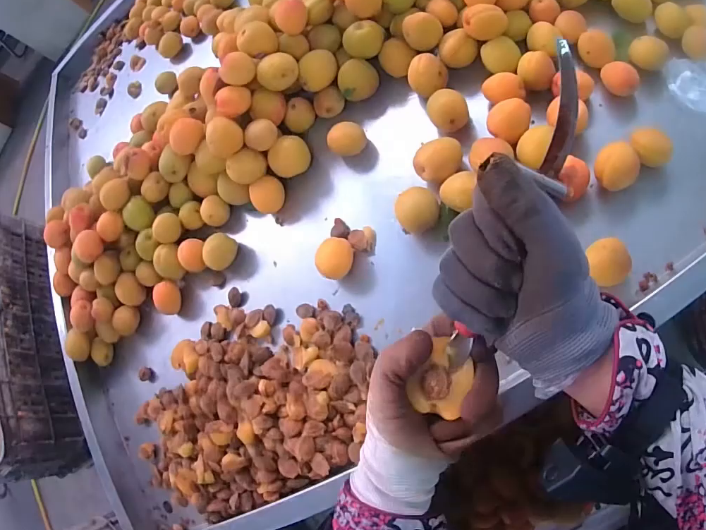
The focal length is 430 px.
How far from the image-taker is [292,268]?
47.8cm

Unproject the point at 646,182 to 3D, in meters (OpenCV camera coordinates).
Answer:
(0.291, -0.086, 0.357)

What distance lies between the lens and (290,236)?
19.27 inches

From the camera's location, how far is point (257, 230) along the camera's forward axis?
1.674 feet

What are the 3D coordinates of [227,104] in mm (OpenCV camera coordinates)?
(-141, -172, 434)

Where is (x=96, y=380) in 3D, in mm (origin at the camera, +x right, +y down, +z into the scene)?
(-404, 172, 568)

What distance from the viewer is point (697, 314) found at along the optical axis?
0.503m

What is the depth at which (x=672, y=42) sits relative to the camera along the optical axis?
353mm

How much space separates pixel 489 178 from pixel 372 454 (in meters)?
0.197

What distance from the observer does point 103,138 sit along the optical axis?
707mm

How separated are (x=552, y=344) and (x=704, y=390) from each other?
116 mm

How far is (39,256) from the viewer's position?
0.760 metres

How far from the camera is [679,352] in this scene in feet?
1.984

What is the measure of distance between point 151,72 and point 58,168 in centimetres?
27.3

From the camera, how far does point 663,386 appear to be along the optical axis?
0.192 m
